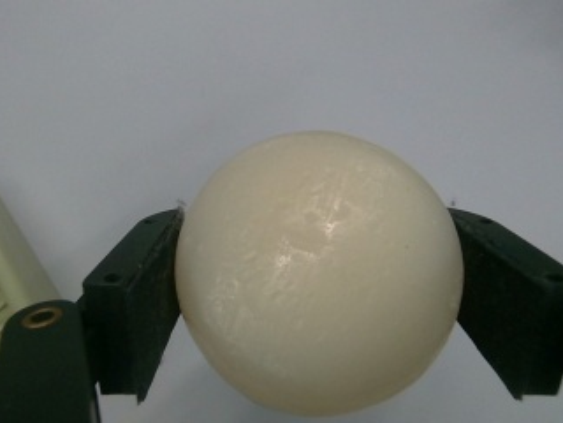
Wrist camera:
Is point (340, 117) or is the cream-white ball seen at (317, 268) the farther one from the camera?
[A] point (340, 117) [B] the cream-white ball seen at (317, 268)
-> A
How far off is point (504, 80) from whoever took this picture?
[A] 162 mm [B] 106 mm [C] 247 mm [D] 378 mm
-> C
Estimate depth: point (213, 233).
[A] 79 mm [B] 53 mm
-> A
depth from camera for point (271, 316)
[A] 154 mm [B] 70 mm
-> B
